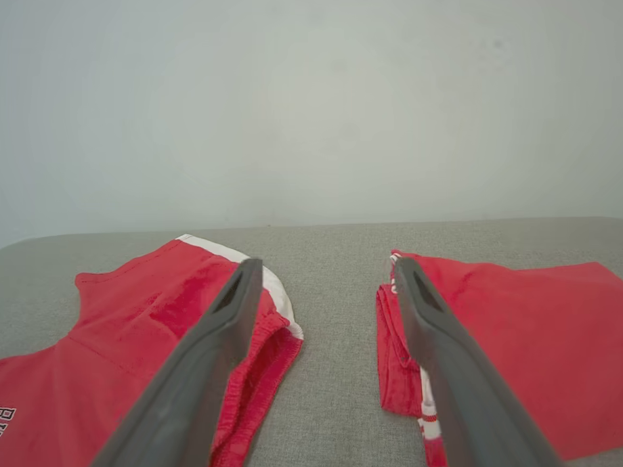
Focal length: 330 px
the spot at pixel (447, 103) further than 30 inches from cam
nope

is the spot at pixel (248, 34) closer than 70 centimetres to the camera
yep

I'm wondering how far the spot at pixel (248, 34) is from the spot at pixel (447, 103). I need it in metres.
0.322 metres

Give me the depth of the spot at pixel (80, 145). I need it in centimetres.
67.3 centimetres

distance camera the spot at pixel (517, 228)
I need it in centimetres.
39.5 centimetres

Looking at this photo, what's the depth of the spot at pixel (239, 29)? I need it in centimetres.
50.8 centimetres

